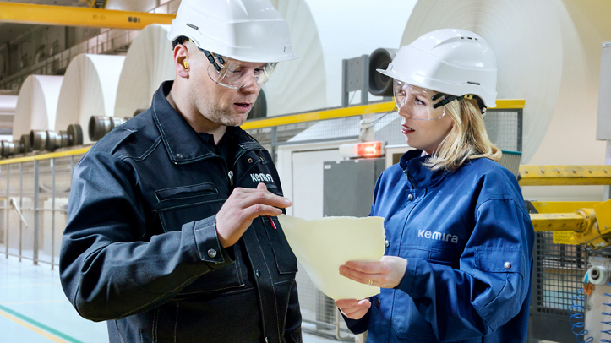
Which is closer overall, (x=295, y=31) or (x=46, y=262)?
(x=295, y=31)

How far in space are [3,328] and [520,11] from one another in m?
5.92

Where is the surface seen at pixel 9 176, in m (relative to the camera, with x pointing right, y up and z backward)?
(-6.26, -0.10, -14.62)

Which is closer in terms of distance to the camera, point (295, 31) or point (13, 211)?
point (295, 31)

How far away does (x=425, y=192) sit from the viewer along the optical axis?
1994mm

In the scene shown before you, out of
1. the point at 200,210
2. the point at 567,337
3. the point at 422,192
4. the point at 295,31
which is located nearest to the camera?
the point at 200,210

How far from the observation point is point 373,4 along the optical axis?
7.44m

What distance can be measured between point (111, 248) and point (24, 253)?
44.7 feet

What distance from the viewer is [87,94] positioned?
43.6 feet

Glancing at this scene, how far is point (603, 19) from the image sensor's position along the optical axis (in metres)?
4.50

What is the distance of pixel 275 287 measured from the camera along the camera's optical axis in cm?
181

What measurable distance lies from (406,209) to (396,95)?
0.39 m

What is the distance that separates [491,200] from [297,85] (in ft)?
18.4

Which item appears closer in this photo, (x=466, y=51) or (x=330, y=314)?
(x=466, y=51)

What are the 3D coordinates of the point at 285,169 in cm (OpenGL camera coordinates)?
(-21, 2, -695)

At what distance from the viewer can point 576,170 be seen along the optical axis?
10.4 ft

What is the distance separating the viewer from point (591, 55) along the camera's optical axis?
4.49 meters

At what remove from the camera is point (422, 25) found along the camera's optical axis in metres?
5.76

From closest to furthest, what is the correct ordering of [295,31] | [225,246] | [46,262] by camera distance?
[225,246] → [295,31] → [46,262]

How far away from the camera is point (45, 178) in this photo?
13.2 meters

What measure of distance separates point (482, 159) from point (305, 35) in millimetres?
5299

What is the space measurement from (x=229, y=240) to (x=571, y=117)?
12.1 feet

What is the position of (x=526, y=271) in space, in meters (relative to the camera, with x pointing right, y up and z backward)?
(0.58, -0.26, -1.77)
